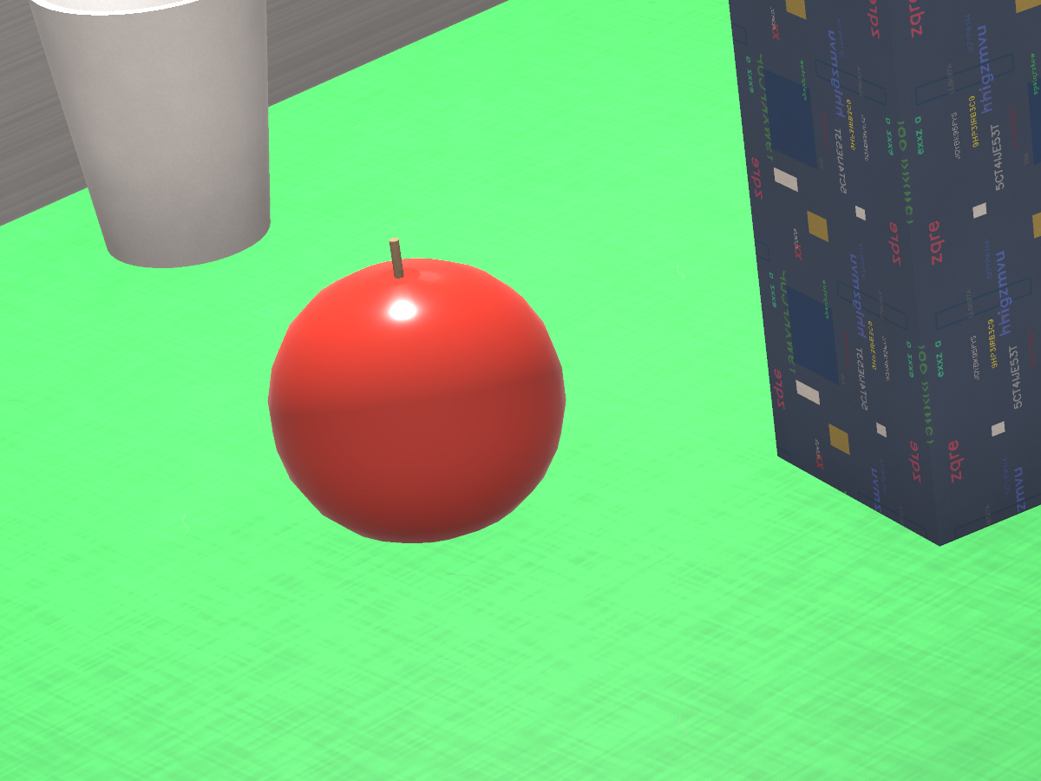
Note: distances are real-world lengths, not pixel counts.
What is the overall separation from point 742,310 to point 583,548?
0.470 ft

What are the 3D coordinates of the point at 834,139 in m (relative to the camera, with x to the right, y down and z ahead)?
(0.077, -0.061, 1.127)

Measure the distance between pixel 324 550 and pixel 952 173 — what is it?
7.71 inches

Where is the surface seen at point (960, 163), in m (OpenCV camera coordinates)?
(0.106, -0.055, 1.113)

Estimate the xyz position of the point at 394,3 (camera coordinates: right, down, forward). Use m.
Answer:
(-0.048, -0.146, 1.739)

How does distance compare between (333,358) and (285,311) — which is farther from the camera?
(285,311)

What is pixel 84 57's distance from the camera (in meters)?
1.33

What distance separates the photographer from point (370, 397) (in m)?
1.14

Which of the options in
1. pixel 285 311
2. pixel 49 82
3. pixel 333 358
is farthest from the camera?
pixel 49 82

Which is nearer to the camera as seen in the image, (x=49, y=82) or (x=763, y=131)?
(x=763, y=131)

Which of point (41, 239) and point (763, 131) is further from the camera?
point (41, 239)

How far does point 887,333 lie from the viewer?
113.6 cm

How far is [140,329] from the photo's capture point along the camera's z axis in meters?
1.33

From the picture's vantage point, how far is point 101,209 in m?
1.37

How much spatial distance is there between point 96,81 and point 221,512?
17.8 cm

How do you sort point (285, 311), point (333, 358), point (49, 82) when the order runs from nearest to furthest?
point (333, 358) → point (285, 311) → point (49, 82)

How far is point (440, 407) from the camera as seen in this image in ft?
3.75

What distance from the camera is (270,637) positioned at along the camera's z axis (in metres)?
1.15

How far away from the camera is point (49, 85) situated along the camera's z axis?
1634 mm

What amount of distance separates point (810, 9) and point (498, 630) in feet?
0.56

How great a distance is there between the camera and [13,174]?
1.63m

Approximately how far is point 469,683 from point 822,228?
0.476ft

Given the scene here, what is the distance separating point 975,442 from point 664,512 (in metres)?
0.09
